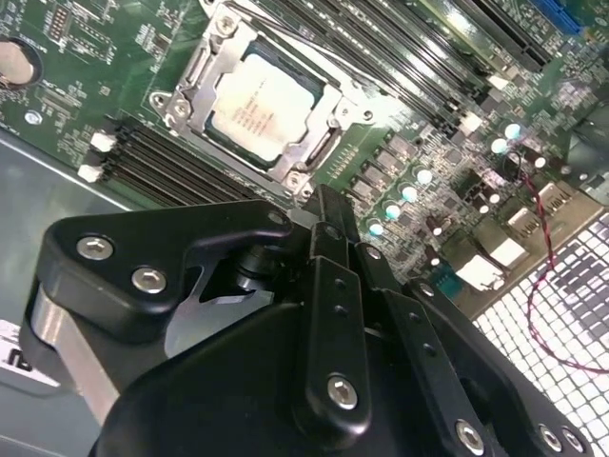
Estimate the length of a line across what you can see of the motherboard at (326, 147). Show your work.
Real span ≈ 30.0 cm
Edge pixels: (37, 147), (571, 147)
Span in pixels = 571 - 37 = 534 px
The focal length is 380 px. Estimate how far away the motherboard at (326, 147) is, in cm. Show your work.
Depth = focal length * real span / span in pixels = 380 * 30.0 / 534 = 21.3 cm
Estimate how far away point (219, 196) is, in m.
0.220
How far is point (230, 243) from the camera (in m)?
0.096
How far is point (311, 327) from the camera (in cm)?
7.5
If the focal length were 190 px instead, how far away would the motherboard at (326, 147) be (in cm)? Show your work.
Depth = focal length * real span / span in pixels = 190 * 30.0 / 534 = 10.7 cm
